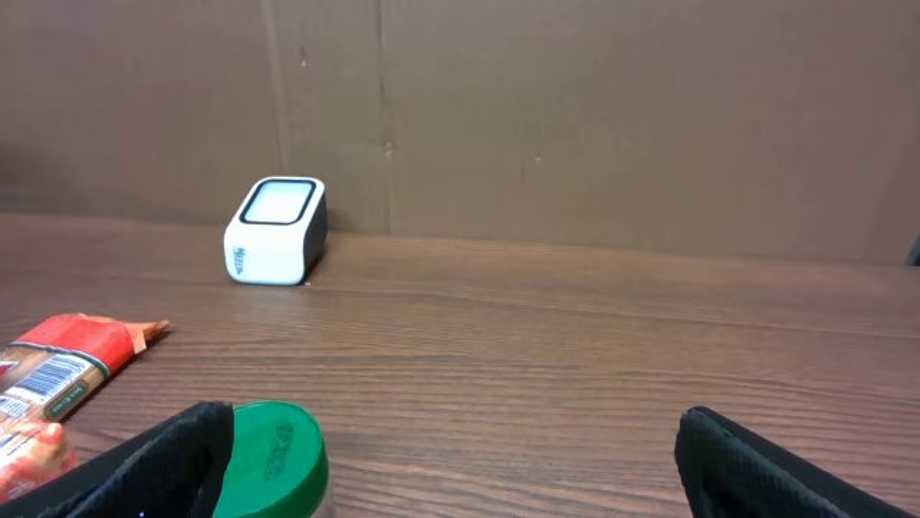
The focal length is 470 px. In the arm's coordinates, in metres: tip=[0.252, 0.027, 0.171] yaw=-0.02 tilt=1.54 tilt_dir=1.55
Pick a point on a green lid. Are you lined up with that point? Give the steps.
Green lid: at (276, 476)
Where the gripper would land if lowered straight down: below the image
Offset right in the image ≈ -0.076 m
Offset up in the image ≈ 0.065 m
Image right, in the arm's axes = (cos(yaw), sin(yaw)) = (cos(-0.02), sin(-0.02)) = (1.000, -0.020)
Image up, in the arm's axes = (-sin(yaw), cos(yaw)) = (0.020, 1.000)
Move = offset right * image right + offset up * image up = -0.076 * (1.000, -0.020) + 0.065 * (0.020, 1.000) = (-0.075, 0.067) m
Target = tip + move = (0.252, 0.027) + (-0.075, 0.067) = (0.177, 0.094) m
Distance to move = sqrt((-0.075)^2 + 0.067^2) = 0.101 m
Lined up (within 0.02 m)? 0.101 >= 0.02, so no
